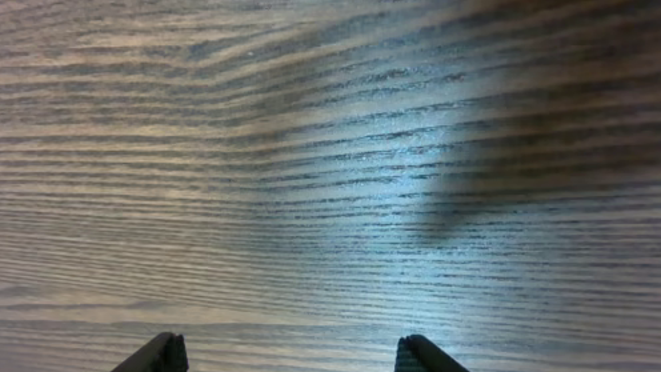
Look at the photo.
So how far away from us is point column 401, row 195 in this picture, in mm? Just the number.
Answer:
101
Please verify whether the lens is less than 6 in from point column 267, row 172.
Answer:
Yes.
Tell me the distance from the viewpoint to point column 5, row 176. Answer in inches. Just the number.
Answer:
5
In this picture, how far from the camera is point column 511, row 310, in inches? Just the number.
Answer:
5
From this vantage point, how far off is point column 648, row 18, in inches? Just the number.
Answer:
3
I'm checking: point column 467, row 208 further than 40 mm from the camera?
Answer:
Yes.
